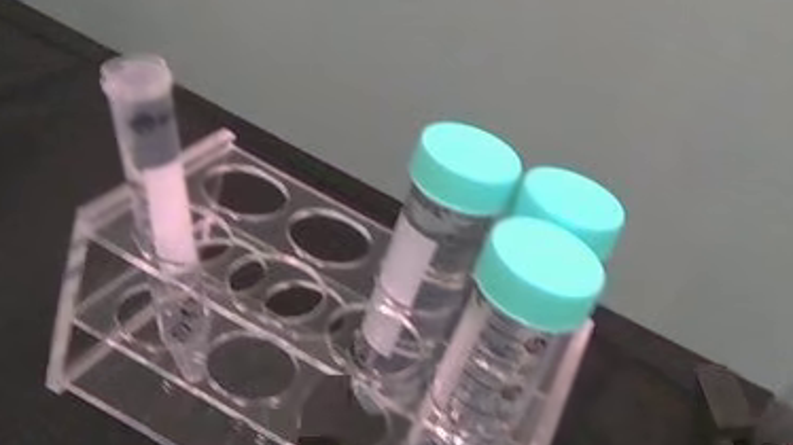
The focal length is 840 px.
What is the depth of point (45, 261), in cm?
32.2
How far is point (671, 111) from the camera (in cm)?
76.3
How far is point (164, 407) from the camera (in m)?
0.278
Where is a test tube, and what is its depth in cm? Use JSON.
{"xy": [138, 83], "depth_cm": 23.1}
